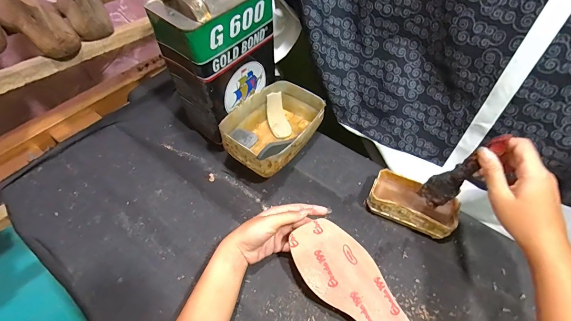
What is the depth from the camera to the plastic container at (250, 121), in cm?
54.4
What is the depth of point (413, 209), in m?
0.451
